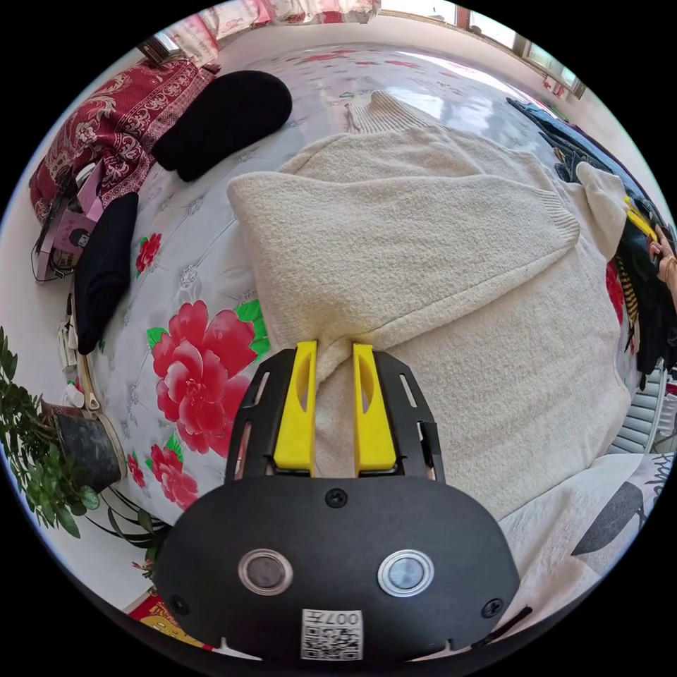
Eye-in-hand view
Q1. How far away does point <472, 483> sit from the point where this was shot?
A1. 16.4 centimetres

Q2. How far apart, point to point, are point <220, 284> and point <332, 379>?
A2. 17.3 centimetres

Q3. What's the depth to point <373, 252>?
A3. 16.4 centimetres

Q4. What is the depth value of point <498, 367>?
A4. 16.8 centimetres

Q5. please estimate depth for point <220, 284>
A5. 20.5 centimetres

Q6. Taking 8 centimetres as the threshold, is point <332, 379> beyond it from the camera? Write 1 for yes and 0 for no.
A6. 1

